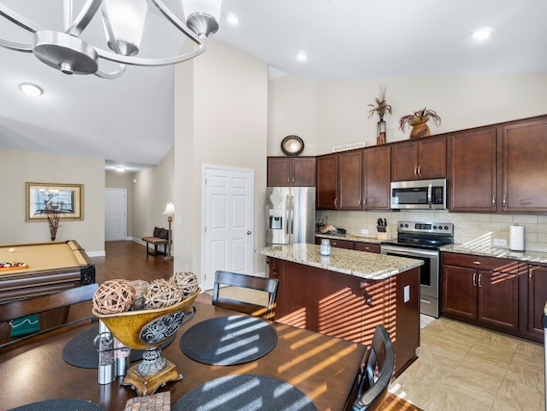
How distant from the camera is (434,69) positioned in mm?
3818

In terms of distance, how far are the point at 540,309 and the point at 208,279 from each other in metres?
3.94

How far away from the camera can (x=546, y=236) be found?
3.09 metres

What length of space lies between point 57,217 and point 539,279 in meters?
8.94

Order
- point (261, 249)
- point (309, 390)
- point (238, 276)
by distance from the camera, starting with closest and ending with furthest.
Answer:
point (309, 390) → point (238, 276) → point (261, 249)

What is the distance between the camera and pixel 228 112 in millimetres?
4616

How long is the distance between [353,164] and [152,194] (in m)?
7.01

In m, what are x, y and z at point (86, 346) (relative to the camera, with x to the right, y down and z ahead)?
(-0.76, 0.56, 1.12)

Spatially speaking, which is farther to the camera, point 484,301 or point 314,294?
point 484,301

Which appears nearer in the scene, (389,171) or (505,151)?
(505,151)

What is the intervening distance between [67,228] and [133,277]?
3.37 meters

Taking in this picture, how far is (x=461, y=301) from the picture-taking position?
317 cm

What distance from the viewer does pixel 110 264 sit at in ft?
21.4

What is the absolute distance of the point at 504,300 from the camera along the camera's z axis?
9.49ft

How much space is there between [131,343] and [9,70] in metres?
5.63

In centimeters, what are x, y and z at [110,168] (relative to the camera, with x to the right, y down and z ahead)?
(-577, -129, 982)

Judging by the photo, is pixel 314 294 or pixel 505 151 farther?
pixel 505 151

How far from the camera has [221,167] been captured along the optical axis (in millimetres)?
4513

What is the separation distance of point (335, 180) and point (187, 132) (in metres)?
2.54

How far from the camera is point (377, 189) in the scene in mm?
4274

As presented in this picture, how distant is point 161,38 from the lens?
434cm

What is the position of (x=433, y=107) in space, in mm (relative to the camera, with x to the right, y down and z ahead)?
(2271, -1397, 4024)

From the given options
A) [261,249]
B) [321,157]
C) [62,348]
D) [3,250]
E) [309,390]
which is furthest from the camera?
[321,157]
